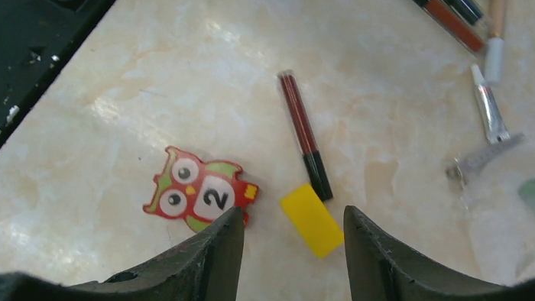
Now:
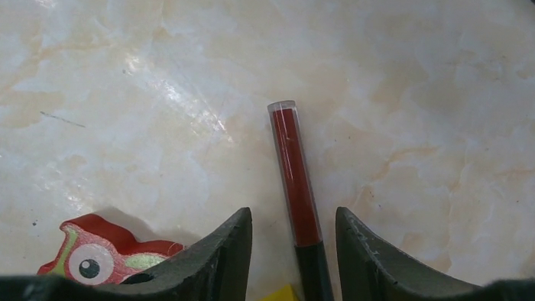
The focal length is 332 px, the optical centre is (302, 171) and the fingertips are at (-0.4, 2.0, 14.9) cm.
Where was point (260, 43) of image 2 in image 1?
[267, 41]
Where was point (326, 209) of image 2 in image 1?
[318, 135]
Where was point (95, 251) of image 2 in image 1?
[187, 163]
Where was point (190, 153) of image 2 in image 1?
[232, 108]
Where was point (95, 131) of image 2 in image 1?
[173, 99]
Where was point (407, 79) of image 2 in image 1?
[356, 56]
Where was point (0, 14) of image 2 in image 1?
[112, 34]
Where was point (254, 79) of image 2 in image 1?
[266, 62]
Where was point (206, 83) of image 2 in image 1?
[238, 66]
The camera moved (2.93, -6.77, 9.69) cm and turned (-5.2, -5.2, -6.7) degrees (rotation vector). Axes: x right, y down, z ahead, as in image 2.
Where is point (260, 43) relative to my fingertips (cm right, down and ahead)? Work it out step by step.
In image 1: (267, 41)
Lens distortion: small
With the camera's turn undone = (267, 41) rotated by (5.2, 5.2, 6.7) degrees = (314, 4)
Disparity in x = 314 - 260 = 54 px
Pixels from centre = 314 - 302 = 12 px
Depth = (focal length * move right - pixels from centre * move ahead) / disparity = (332 * 2.93 - 12 * 9.69) / 54 = (972.76 - 116.28) / 54 = 856.48 / 54 = 15.9 cm
Right of the camera = (x - centre x) * depth / focal length = (260 - 302) * 15.9 / 332 = -2.0 cm
Down from the camera = (y - centre y) * depth / focal length = (43 - 171) * 15.9 / 332 = -6.1 cm
Offset = (right, down, depth) - fingertips = (-2.0, -6.1, 15.9) - (-0.4, 2.0, 14.9) = (-1.6, -8.1, 1.0) cm
If I closed now, would that point be between the fingertips? no
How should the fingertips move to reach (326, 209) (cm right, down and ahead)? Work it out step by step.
In image 1: (318, 135)
Lens distortion: small
With the camera's turn undone = (318, 135) rotated by (5.2, 5.2, 6.7) degrees = (355, 108)
Disparity in y = 108 - 209 = -101 px
Pixels from centre = 108 - 171 = -63 px
Depth = (focal length * move down - pixels from centre * move ahead) / disparity = (332 * (-6.77) - (-63) * 9.69) / (-101) = (-2247.64 - (-610.47)) / (-101) = -1637.17 / (-101) = 16.2 cm
Right of the camera = (x - centre x) * depth / focal length = (326 - 302) * 16.2 / 332 = 1.2 cm
Down from the camera = (y - centre y) * depth / focal length = (209 - 171) * 16.2 / 332 = 1.9 cm
Offset = (right, down, depth) - fingertips = (1.2, 1.9, 16.2) - (-0.4, 2.0, 14.9) = (1.6, -0.1, 1.3) cm
If I closed now, would that point be between the fingertips? maybe
